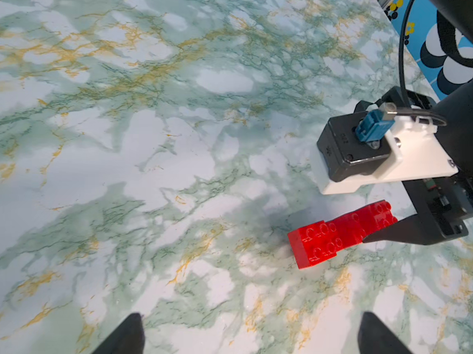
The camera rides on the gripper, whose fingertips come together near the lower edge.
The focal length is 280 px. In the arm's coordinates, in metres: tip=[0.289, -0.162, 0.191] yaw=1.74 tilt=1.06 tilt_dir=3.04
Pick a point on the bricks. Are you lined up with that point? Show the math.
Bricks: pixel (339, 232)
Where the gripper would land if lowered vertically: (155, 338)
Offset right in the picture ≈ 0.172 m
Offset up in the picture ≈ 0.093 m
Picture right, in the arm's axes = (cos(yaw), sin(yaw)) = (cos(1.74), sin(1.74)) = (-0.168, 0.986)
Picture up, in the arm's axes = (-sin(yaw), cos(yaw)) = (-0.986, -0.168)
Move = offset right · picture right + offset up · picture up = 0.172 · (-0.168, 0.986) + 0.093 · (-0.986, -0.168) = (-0.121, 0.154) m
Target = tip + move = (0.289, -0.162) + (-0.121, 0.154) = (0.168, -0.008) m
Distance to move = √((-0.121)² + 0.154²) = 0.196 m
Lined up (within 0.02 m)? 0.196 ≥ 0.02, so no
